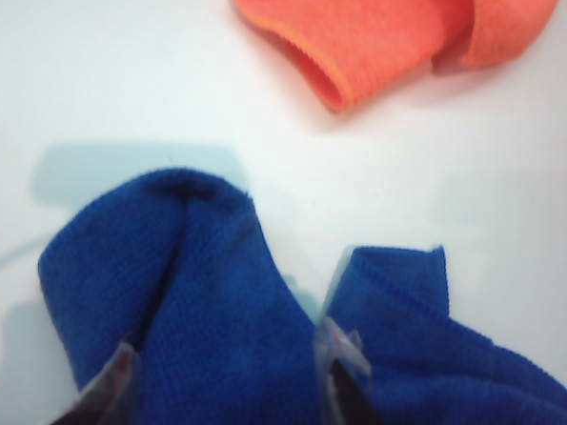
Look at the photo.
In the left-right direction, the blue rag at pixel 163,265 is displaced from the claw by 2.8 centimetres to the left.
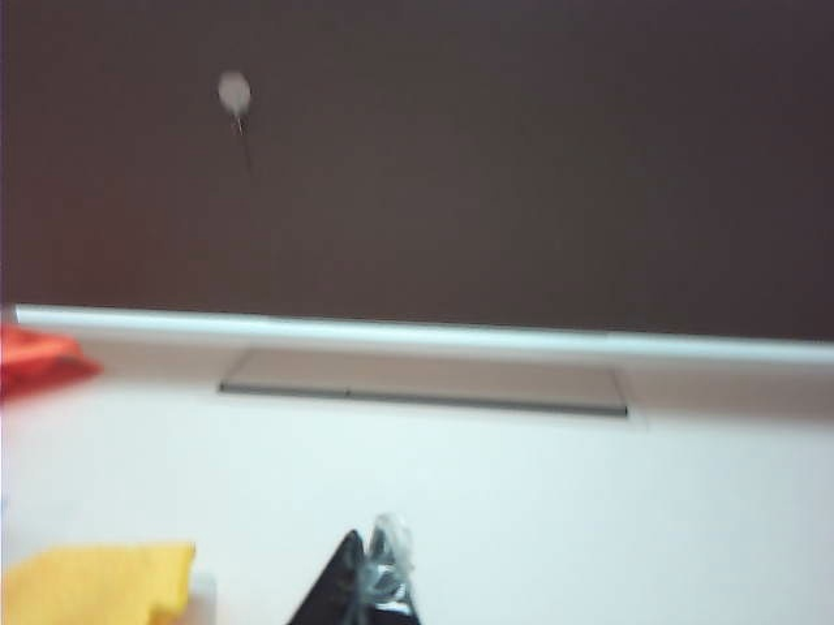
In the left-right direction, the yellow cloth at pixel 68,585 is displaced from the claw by 16.9 centimetres to the left.
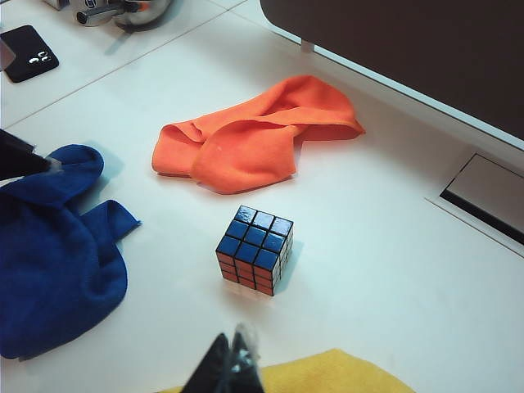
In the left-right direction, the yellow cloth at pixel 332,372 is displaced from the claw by 5.8 centimetres to the right.
